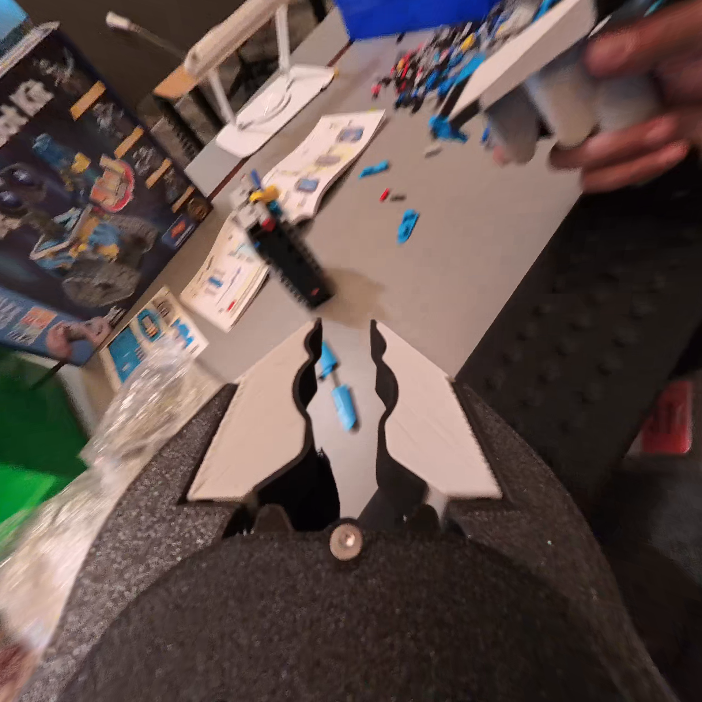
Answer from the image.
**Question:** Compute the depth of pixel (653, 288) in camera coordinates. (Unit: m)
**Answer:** Roughly 0.19 m.

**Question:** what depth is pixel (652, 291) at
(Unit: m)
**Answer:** Roughly 0.19 m.

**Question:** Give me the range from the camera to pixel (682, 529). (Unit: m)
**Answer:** Roughly 0.14 m.

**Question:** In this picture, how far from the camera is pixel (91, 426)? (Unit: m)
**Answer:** Roughly 0.37 m.

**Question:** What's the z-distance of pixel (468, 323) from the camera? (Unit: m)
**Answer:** Roughly 0.24 m.

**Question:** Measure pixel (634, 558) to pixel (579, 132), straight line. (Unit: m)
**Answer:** Roughly 0.22 m.

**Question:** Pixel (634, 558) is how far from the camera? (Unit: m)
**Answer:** Roughly 0.15 m.

